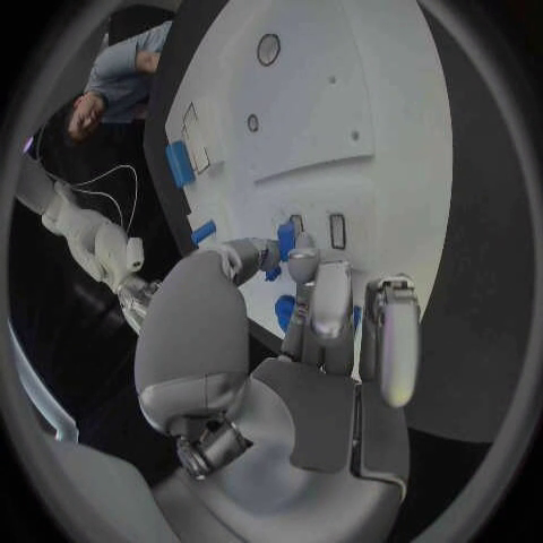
What's the distance from my viewpoint to the spot at pixel (243,131), in mm? Format: JSON
Answer: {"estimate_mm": 117}
Tell me the distance from the viewpoint to the spot at pixel (223,171). In mm, please. Format: JSON
Answer: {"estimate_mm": 165}
How far is the spot at pixel (319,139) to the spot at pixel (175,216), in mm? Format: JSON
Answer: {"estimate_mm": 401}
Guess how far the spot at pixel (171,196) is from the lens. In mm, please. Format: JSON
Answer: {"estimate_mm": 323}
Is the spot at pixel (175,216) in excess of 200 millimeters from the lens? Format: JSON
Answer: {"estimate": true}
Between the spot at pixel (269,137) and the spot at pixel (169,120), what's the distance, in mm? Format: JSON
Answer: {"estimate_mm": 248}
Camera-wise, the spot at pixel (269,137) or the spot at pixel (319,139), which is closer? Format: JSON
Answer: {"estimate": "spot at pixel (319,139)"}
